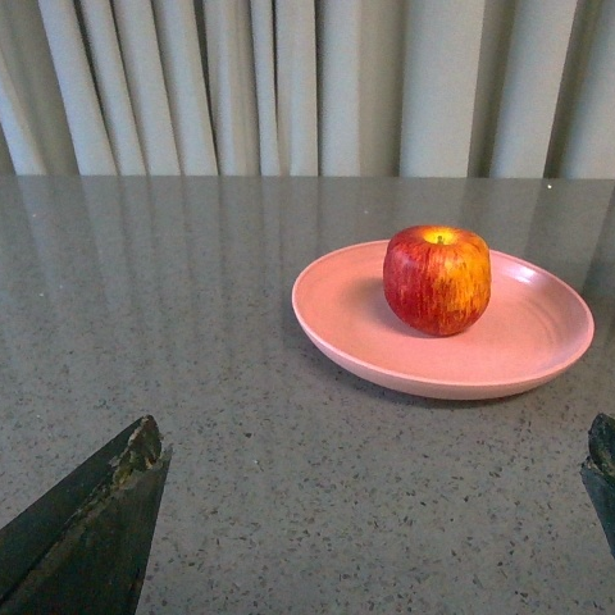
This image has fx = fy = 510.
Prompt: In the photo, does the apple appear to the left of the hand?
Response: No

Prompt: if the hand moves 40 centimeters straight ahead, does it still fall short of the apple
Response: No

